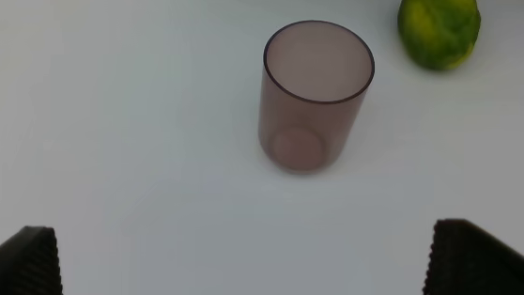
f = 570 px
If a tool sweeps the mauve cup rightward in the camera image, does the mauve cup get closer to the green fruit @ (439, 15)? yes
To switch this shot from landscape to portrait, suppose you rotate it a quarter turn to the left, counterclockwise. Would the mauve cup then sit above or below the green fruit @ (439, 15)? below
